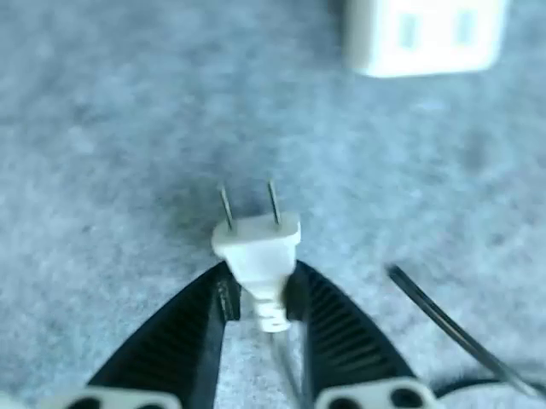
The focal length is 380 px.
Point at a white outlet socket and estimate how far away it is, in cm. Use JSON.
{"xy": [422, 35], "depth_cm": 8.4}
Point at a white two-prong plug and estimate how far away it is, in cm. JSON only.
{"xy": [255, 239], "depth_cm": 10.1}
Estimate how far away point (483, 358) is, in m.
0.119
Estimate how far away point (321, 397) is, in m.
0.075
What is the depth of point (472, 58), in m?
0.087
